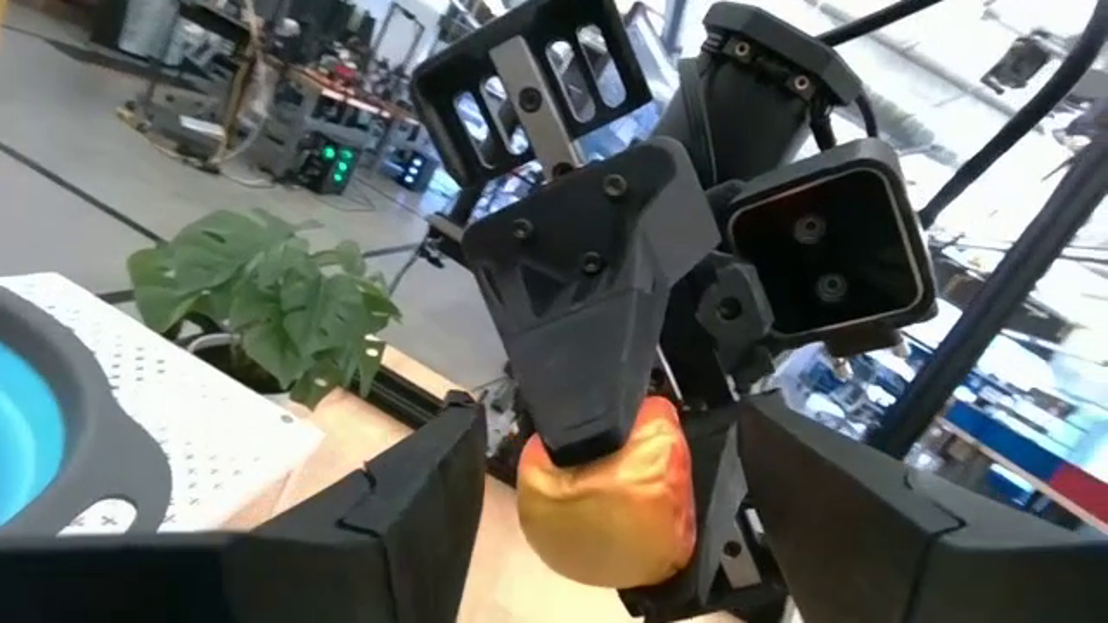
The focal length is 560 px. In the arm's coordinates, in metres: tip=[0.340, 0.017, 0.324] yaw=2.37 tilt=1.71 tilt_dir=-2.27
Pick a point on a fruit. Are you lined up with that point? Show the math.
Fruit: pixel (606, 494)
Where the gripper would land if lowered straight down: (610, 414)
Error right in the picture ≈ -0.001 m
Error up in the picture ≈ -0.025 m
Picture right, in the arm's axes = (cos(yaw), sin(yaw)) = (cos(2.37), sin(2.37)) = (-0.717, 0.697)
Picture up, in the arm's axes = (-sin(yaw), cos(yaw)) = (-0.697, -0.717)
Move = error right · picture right + error up · picture up = -0.001 · (-0.717, 0.697) + (-0.025) · (-0.697, -0.717) = (0.018, 0.017) m
Goal = tip + move = (0.340, 0.017) + (0.018, 0.017) = (0.358, 0.034) m
Distance to move = √(0.018² + 0.017²) = 0.025 m
Lined up (within 0.02 m)? 0.025 ≥ 0.02, so no
